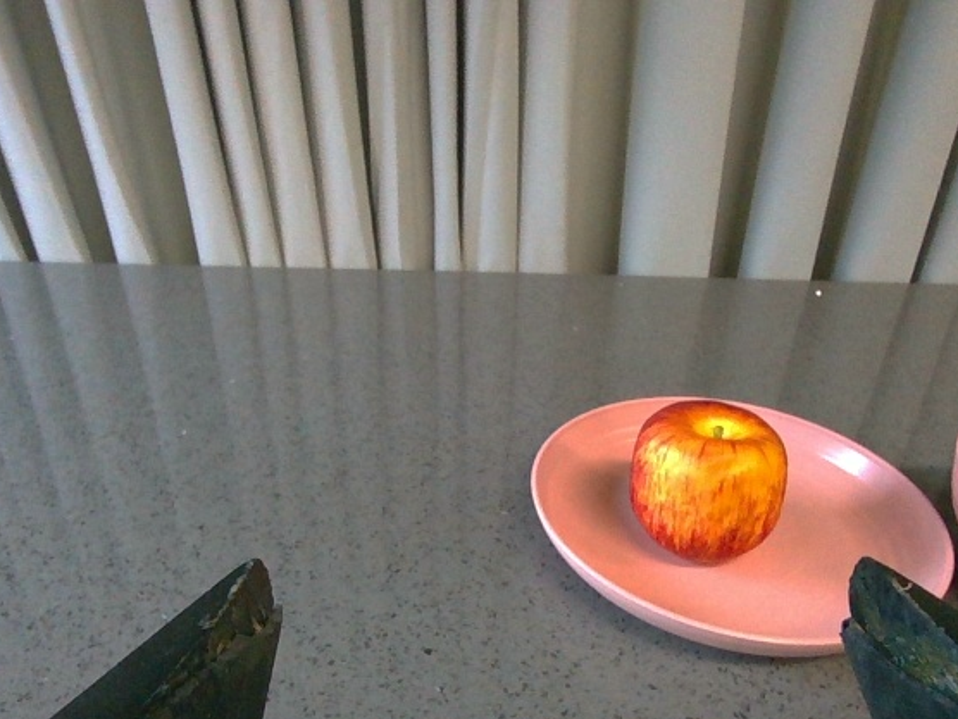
<question>Give the along-axis distance from the fingertip plane to the apple at pixel (707, 469). Measure in cm. Tell me briefly.</question>
<answer>The apple at pixel (707, 469) is 16.4cm ahead.</answer>
<question>Is the gap between the fingertips and the plate at pixel (772, 602) smaller than 51cm? Yes or no?</question>
<answer>Yes.</answer>
<question>Checking alignment with the apple at pixel (707, 469): does the arm go left or right? Tell me briefly.</question>
<answer>From what I can see, right.</answer>
